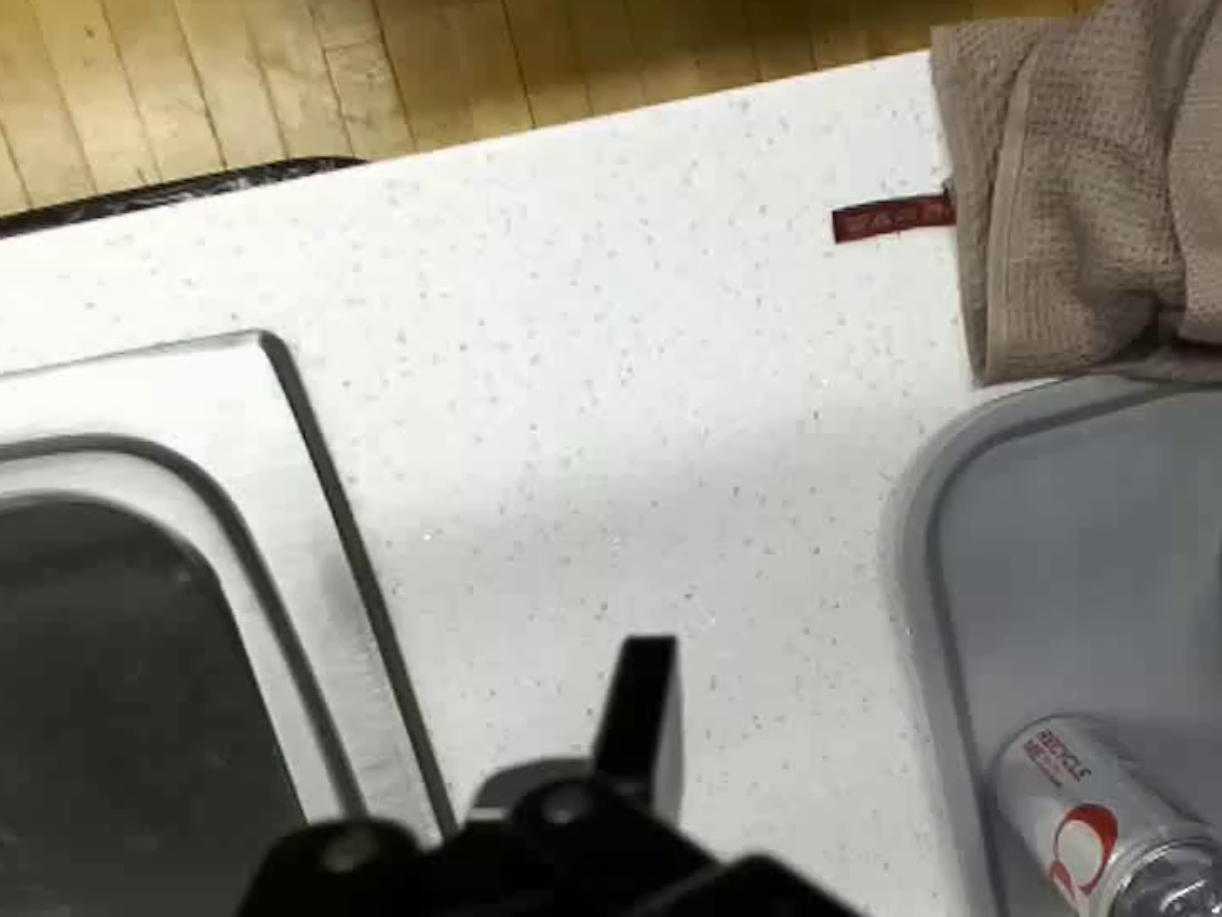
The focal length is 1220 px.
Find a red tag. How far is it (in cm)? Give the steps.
Pixel: (870, 220)
Endpoints: (833, 225), (953, 206)
Size in the image = √((953 − 833)² + (225 − 206)²) = 121 px
Actual size ≈ 4.4 cm
Depth = focal length × actual size ÷ size in the image = 1220 × 4.4 ÷ 121 = 44.4 cm
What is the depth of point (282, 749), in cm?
44.1
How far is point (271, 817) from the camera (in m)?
0.57
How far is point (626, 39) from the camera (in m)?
1.20
